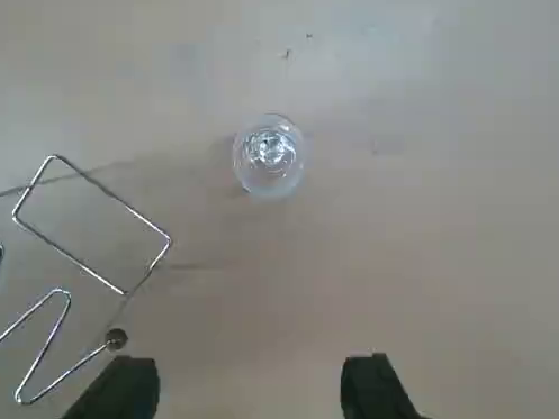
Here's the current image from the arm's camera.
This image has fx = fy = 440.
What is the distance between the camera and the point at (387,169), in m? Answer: 0.589 m
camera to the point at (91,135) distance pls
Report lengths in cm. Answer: 57.9 cm
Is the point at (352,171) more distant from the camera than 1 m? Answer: No
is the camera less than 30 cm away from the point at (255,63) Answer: No
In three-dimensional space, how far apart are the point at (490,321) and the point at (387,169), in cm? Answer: 29.5 cm
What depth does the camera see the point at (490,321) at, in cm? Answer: 65.3 cm
